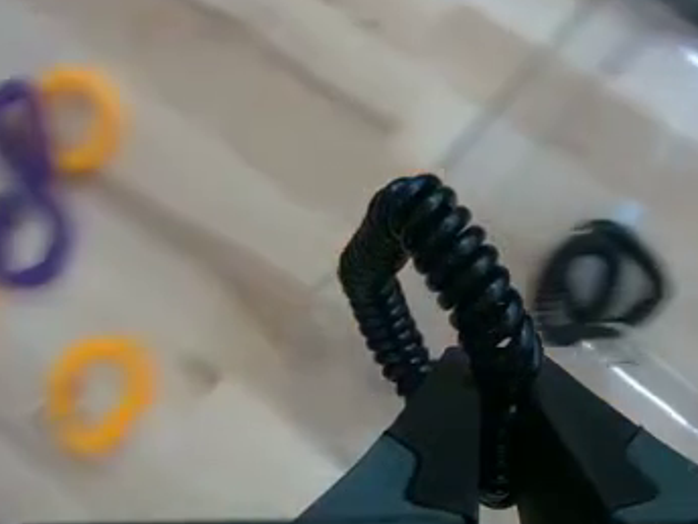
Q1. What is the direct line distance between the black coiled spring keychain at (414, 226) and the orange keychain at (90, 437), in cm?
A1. 28.7 cm

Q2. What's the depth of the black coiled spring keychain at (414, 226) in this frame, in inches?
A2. 3.7 in

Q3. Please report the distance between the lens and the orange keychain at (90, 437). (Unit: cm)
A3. 31.3 cm

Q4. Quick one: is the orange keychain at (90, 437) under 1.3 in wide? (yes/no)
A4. No

